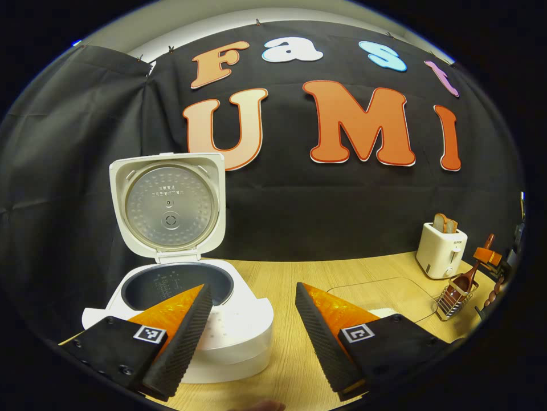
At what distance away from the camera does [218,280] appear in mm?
320

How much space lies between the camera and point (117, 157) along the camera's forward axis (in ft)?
1.683

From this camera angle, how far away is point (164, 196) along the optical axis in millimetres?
313

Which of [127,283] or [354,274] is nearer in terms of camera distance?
[127,283]

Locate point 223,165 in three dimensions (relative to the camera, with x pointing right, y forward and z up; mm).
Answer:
(-98, 343, 90)

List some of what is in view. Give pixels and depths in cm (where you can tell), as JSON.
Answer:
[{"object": "table", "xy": [281, 286], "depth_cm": 51.3}, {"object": "cooker", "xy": [239, 321]}]

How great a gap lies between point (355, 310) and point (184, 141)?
2.442ft

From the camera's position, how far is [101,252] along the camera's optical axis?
41.8 centimetres

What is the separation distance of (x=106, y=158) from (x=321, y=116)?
79.1cm

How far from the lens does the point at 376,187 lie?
0.507 metres

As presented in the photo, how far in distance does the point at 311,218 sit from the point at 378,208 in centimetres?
22.8

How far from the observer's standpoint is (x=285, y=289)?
49.3 cm

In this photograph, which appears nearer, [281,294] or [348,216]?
[281,294]

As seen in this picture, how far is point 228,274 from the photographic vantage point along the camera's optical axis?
11.77 inches

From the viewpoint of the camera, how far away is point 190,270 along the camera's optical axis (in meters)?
0.340

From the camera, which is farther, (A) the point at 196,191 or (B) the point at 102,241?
(B) the point at 102,241

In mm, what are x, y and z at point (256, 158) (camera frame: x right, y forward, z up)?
(-48, 529, 158)

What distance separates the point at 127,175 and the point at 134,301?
0.862 feet
